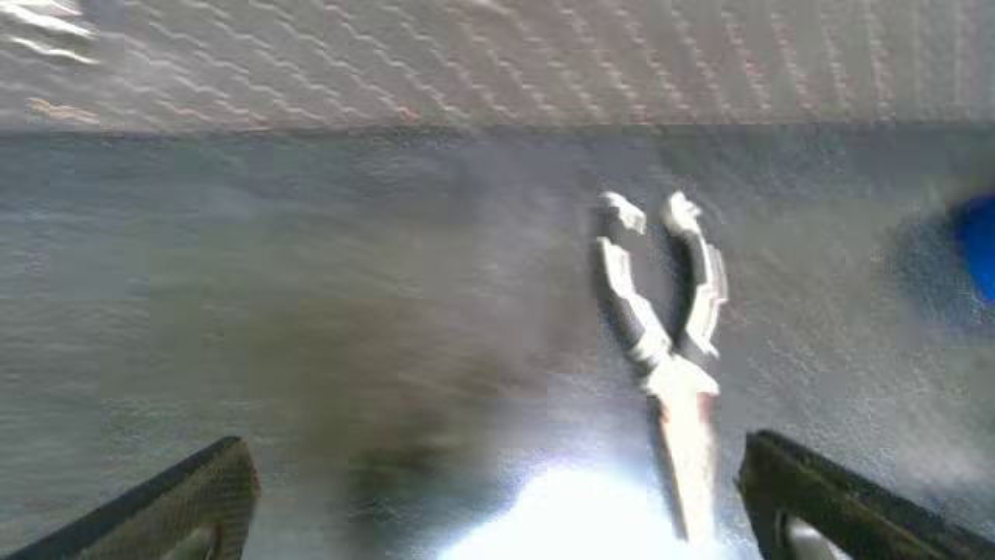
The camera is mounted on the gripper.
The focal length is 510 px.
How far past the fingertips, in the pointing direction, is the blue tape roll? Round it.
9 in.

Right or left: which way to slide the gripper toward the blue tape roll?
Right.

